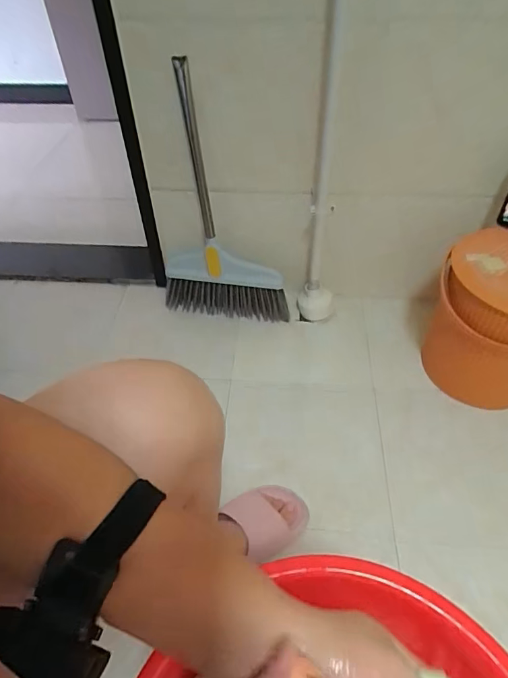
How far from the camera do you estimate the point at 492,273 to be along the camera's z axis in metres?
0.792

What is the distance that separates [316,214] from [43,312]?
0.717m

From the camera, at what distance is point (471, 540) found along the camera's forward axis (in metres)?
0.727

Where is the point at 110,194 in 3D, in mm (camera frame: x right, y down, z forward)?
(-528, -531, 1644)

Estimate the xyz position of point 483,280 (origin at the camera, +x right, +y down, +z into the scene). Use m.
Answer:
(0.410, -0.105, 0.799)

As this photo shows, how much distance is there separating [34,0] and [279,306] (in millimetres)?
1759

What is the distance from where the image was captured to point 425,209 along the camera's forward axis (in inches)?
37.28

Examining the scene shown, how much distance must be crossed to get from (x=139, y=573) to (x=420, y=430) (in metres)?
0.795

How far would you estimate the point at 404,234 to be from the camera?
0.986m

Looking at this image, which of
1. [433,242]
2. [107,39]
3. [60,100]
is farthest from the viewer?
[60,100]

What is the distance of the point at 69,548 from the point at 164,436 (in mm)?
96

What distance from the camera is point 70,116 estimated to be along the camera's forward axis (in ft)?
5.881

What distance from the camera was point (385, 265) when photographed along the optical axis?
3.467 ft

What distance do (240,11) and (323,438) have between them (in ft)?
2.536

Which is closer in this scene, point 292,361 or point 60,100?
point 292,361

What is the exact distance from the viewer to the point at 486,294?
804 millimetres

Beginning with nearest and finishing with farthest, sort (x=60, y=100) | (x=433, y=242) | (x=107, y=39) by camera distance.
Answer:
1. (x=107, y=39)
2. (x=433, y=242)
3. (x=60, y=100)

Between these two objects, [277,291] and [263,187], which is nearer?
[263,187]

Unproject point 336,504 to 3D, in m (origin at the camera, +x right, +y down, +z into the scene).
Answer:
(0.139, 0.279, 0.755)

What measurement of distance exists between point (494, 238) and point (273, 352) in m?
0.497

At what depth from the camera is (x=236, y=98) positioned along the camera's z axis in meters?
0.805

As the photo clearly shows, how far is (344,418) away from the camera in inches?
35.32

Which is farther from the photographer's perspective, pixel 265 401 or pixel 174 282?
pixel 174 282
